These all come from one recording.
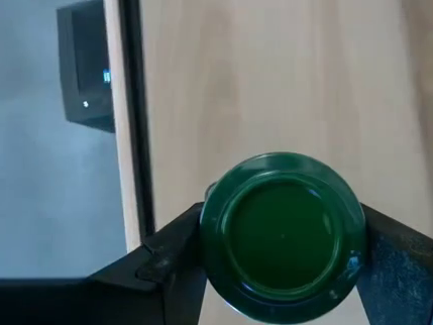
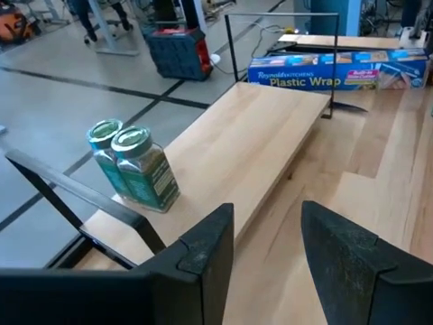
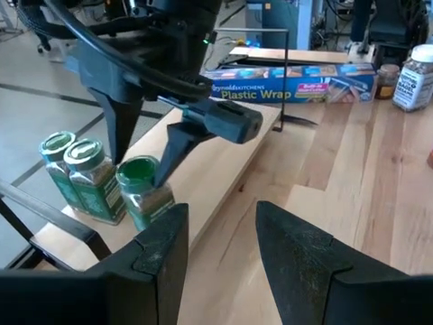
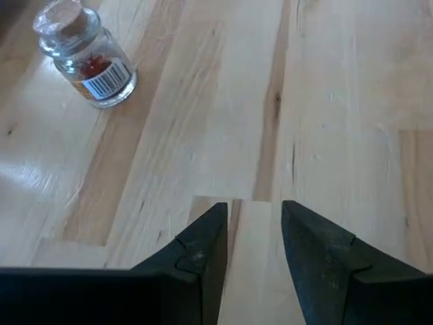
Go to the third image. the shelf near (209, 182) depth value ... 0.414 metres
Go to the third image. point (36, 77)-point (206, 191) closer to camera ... Point (206, 191)
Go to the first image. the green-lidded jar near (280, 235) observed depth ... 0.079 metres
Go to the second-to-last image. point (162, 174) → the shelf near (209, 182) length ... 0.154 metres
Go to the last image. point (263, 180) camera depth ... 0.158 metres
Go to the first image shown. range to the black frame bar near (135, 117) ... 0.278 metres
